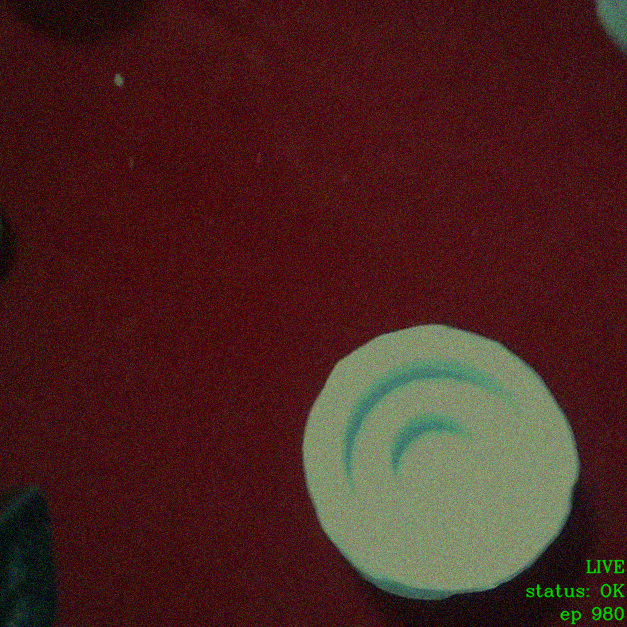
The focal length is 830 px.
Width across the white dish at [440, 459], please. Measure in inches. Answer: 4.1 in
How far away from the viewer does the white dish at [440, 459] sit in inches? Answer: 13.3 in
